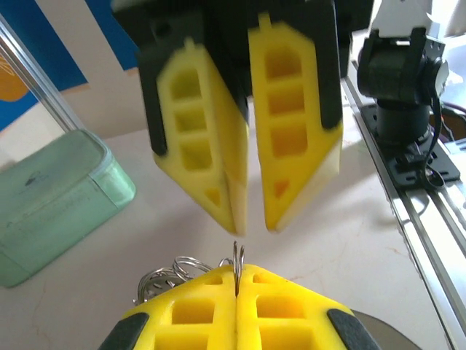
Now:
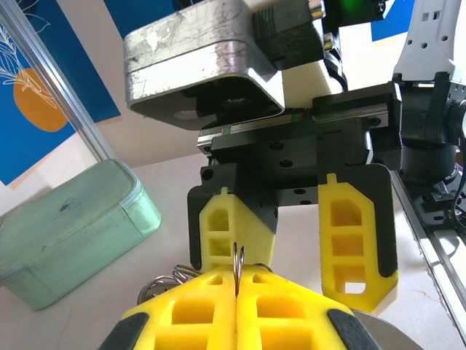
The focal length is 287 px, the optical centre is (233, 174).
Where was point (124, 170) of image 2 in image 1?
[93, 141]
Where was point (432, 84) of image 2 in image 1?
[409, 41]
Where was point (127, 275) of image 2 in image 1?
[102, 248]
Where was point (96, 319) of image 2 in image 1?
[71, 292]
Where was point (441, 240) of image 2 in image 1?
[412, 199]
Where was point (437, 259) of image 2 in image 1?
[407, 217]
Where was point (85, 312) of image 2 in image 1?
[60, 286]
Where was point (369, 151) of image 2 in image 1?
moved
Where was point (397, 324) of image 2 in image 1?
[369, 280]
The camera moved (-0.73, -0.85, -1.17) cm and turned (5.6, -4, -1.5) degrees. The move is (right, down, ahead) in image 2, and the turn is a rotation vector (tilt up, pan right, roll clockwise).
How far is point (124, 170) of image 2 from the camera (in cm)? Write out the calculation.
Match in image 1: (93, 141)
Lens distortion: small
With the camera's turn undone = (93, 141) rotated by (-5.6, 4, 1.5) degrees = (118, 167)
Shift in x = 118 - 124 = -6 px, too small to triangulate
Depth by eye: about 55.8 cm
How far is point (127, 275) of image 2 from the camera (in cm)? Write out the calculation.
Match in image 1: (102, 248)
Lens distortion: small
With the camera's turn undone = (102, 248) rotated by (-5.6, 4, 1.5) degrees = (120, 273)
Shift in x = 120 - 127 = -7 px, too small to triangulate
Depth by eye: about 44.7 cm
